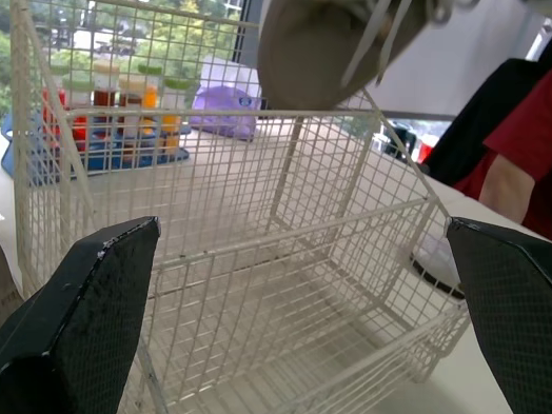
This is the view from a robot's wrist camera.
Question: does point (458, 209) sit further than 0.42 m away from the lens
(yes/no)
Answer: yes

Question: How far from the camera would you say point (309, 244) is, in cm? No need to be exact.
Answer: 41 cm

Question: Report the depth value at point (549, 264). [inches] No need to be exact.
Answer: 3 in

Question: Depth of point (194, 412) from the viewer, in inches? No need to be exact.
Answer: 10 in

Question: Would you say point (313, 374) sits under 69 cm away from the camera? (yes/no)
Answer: yes

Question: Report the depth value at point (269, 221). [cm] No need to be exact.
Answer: 45 cm

